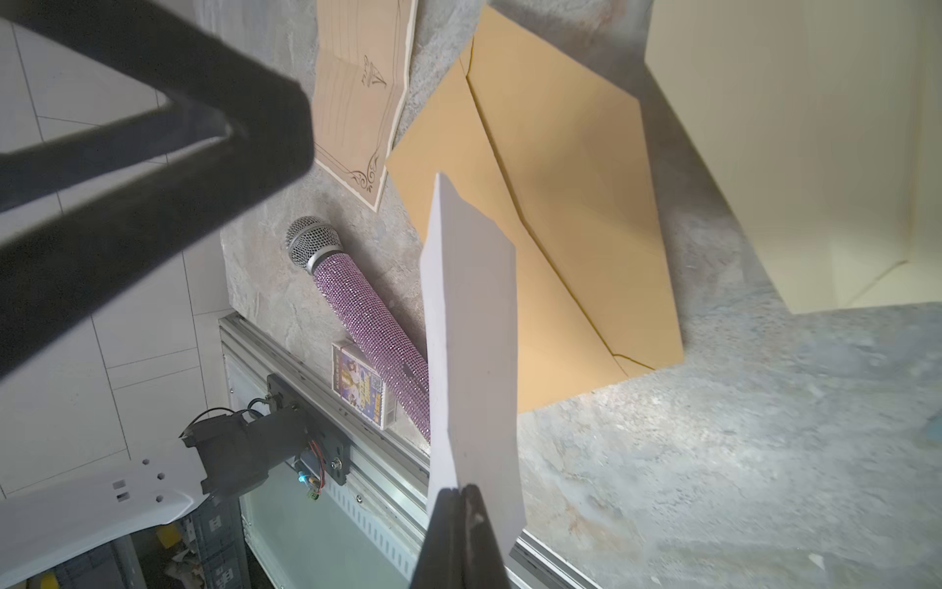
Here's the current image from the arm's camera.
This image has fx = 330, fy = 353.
Query: Sweeping the brown envelope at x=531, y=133 closer to the microphone: fingers go on which side of the brown envelope, left or right, in the camera view?
Result: Right
Query: Reading the picture as a north-up map, is the brown envelope further north than the microphone?
Result: Yes
Query: If a flashlight at the brown envelope were aimed straight at the microphone, which way across the photo would its beam point, left or right?
Result: Left
